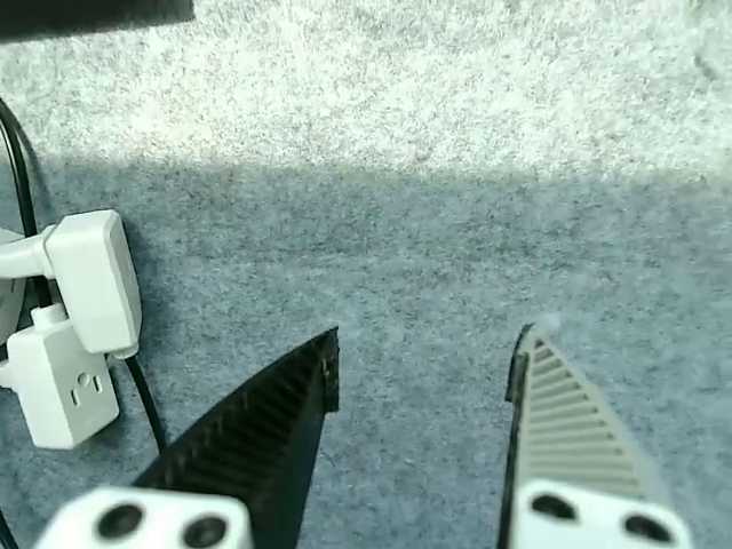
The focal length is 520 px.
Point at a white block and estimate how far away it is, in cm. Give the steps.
Position in the image: (96, 281)
Endpoints: (77, 214), (114, 353)
Size in pixels = √((114 - 77)² + (353 - 214)²) = 144 px
Real size ≈ 5.2 cm
Distance from the camera = focal length · real size / size in pixels = 520 · 5.2 / 144 = 18.8 cm
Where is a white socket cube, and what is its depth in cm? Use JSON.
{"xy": [64, 389], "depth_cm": 19.7}
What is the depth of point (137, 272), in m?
0.209
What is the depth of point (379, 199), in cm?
19.3
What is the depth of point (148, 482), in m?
0.081
